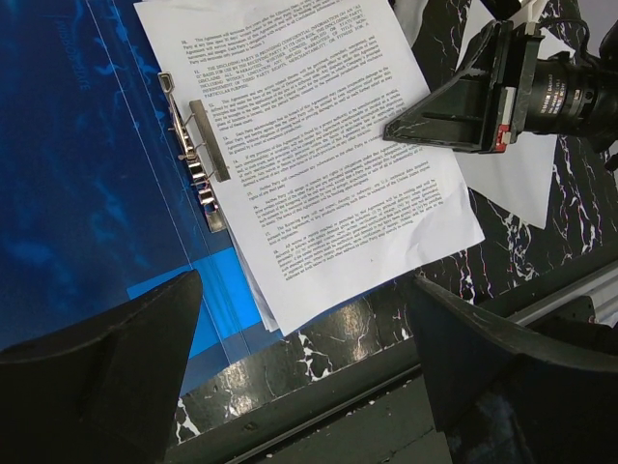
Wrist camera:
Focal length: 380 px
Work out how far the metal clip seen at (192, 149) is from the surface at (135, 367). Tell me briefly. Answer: Around 25.1cm, point to point.
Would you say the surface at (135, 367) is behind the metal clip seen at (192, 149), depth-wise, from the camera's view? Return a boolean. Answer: False
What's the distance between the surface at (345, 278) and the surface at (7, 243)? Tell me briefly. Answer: Close to 27.1cm.
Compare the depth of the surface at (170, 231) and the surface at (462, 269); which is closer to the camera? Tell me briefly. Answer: The surface at (170, 231), I think.
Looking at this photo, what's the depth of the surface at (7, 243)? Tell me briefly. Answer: Looks like 26.0cm.
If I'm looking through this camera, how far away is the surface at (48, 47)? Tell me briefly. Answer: Approximately 27.9cm.
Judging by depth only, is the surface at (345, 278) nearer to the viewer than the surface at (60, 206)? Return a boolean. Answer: False
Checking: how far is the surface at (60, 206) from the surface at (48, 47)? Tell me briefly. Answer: About 12.0cm, straight-line.
